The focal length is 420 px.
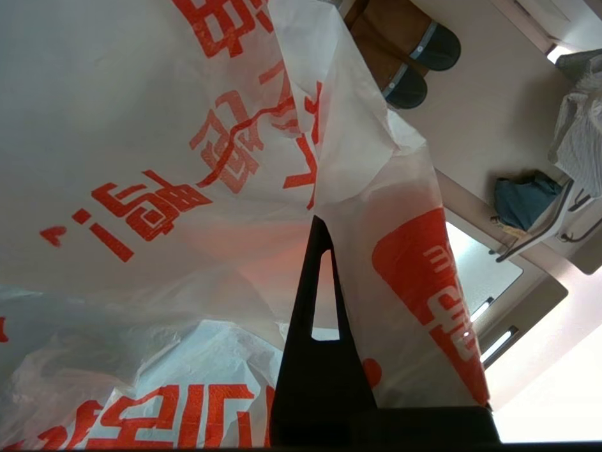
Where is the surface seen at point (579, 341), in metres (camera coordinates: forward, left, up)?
(1.385, -0.960, -0.396)

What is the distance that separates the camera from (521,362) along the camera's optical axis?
1.434m

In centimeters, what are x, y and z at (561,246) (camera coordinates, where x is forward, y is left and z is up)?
(123.5, -79.5, -6.2)

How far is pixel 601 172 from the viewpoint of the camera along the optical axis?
40.55 inches

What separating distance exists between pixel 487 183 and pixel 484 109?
0.213 metres

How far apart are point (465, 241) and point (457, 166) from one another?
267 mm

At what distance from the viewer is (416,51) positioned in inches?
39.69

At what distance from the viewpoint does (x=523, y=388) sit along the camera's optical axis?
1.494 metres

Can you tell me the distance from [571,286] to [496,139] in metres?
0.573

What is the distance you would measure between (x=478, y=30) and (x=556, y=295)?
855mm

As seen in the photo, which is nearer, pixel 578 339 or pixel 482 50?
pixel 482 50

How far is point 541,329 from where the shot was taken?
1.361 m

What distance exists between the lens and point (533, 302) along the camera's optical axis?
1.351 meters

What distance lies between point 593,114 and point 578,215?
32.6 cm

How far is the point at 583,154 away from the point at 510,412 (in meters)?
1.015

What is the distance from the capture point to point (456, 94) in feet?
3.481

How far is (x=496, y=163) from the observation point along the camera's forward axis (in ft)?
3.718

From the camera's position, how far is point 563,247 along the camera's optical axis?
123.4cm

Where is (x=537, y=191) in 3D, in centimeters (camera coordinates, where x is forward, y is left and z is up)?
(112.3, -65.3, 9.5)

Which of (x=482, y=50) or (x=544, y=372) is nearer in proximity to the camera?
(x=482, y=50)
